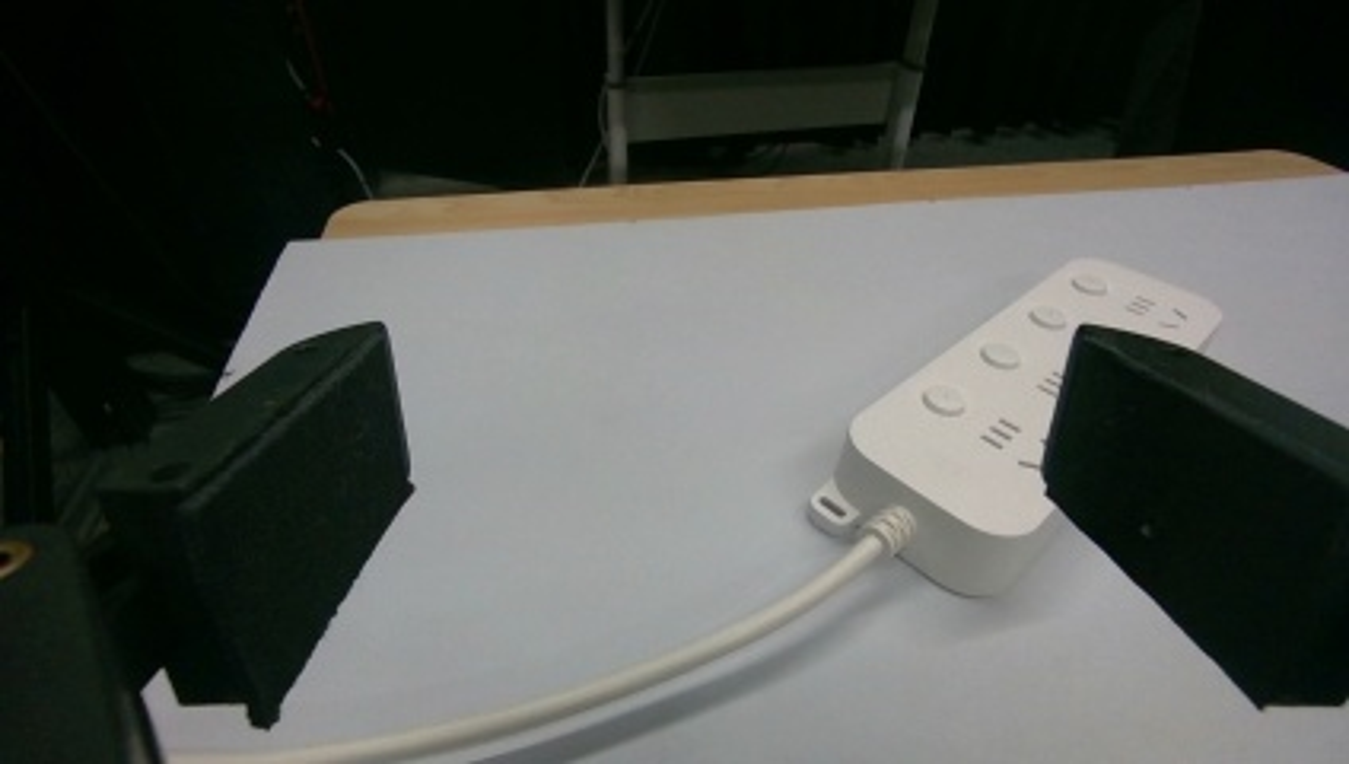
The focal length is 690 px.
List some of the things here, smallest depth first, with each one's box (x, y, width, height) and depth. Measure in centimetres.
white power strip: [808, 261, 414, 334]; 24.0 cm
white metal rack: [605, 0, 334, 185]; 180.7 cm

